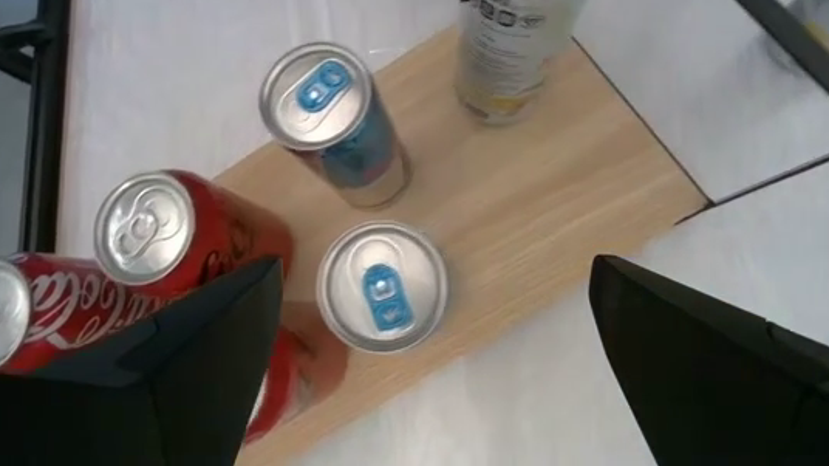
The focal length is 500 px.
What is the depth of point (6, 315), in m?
0.241
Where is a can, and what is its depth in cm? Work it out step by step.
Position in the image: (324, 112)
Edges: (304, 162), (376, 90)
Size in the image = sqrt((376 - 304)^2 + (162 - 90)^2) = 102 px
Physical size: about 4.5 cm
Depth = focal length * physical size / size in the image = 500 * 4.5 / 102 = 22.1 cm
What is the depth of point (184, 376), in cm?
6.8
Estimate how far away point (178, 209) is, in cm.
23.6
